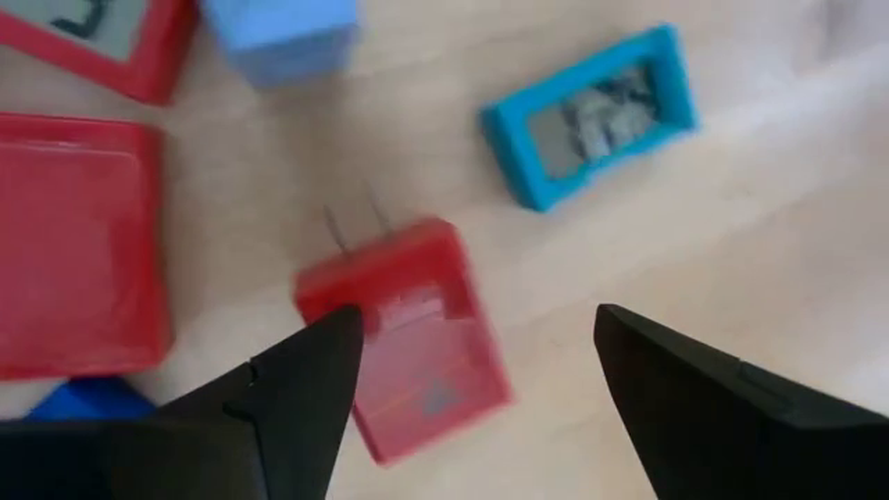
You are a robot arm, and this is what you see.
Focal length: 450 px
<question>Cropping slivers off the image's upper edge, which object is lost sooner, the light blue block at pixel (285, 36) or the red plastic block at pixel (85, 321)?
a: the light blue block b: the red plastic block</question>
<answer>a</answer>
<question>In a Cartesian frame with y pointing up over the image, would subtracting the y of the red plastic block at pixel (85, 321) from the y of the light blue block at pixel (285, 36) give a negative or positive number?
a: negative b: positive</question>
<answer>b</answer>
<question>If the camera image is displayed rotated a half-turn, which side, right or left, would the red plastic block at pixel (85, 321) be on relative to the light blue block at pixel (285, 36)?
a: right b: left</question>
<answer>a</answer>
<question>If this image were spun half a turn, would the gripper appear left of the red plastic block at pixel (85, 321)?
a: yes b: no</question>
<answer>a</answer>
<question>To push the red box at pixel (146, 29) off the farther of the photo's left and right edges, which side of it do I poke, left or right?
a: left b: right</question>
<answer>a</answer>
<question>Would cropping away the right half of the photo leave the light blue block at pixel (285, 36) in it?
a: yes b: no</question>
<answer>a</answer>
